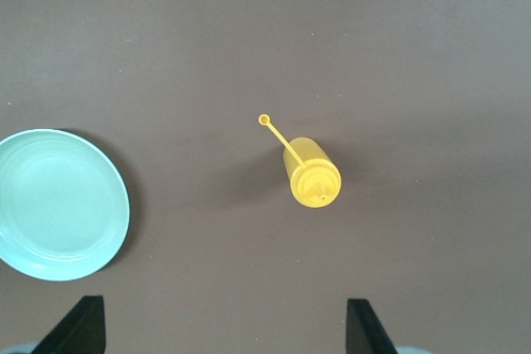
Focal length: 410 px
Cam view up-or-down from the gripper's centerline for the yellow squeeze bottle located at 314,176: up
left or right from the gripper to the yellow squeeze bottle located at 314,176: right
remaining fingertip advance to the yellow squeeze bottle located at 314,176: 8.5 inches
